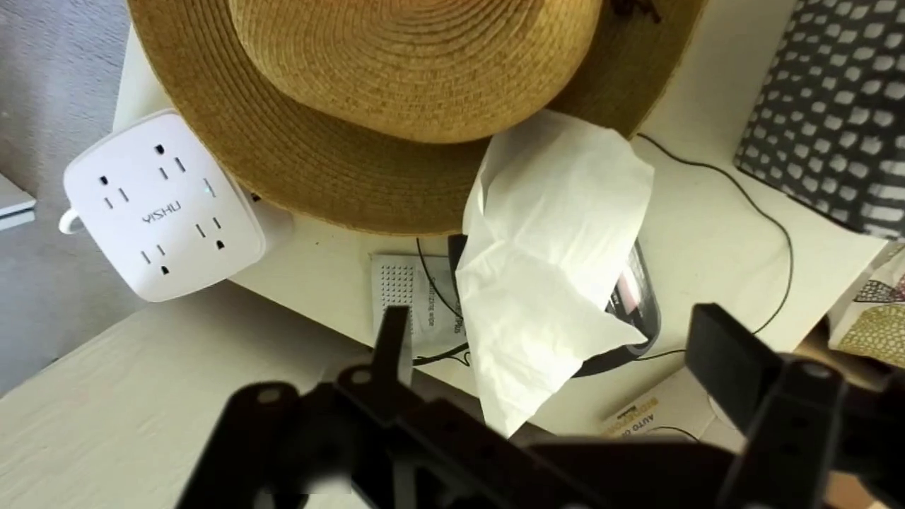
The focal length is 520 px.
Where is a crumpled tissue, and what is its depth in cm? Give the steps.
Pixel: (552, 247)
Endpoints: (456, 270), (618, 278)
Span in the image = sqrt((618 - 456)**2 + (278 - 270)**2) = 162 px
Real span ~ 7.5 cm
Distance from the camera = focal length * real span / span in the image = 520 * 7.5 / 162 = 24.1 cm
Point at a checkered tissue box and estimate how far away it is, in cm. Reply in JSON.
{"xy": [826, 119], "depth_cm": 20.9}
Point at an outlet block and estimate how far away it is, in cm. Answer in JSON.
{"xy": [165, 206], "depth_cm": 30.6}
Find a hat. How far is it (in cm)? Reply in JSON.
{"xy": [416, 92], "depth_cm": 20.3}
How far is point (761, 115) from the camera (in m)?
0.271
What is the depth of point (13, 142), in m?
1.083
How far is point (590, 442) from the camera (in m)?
0.097
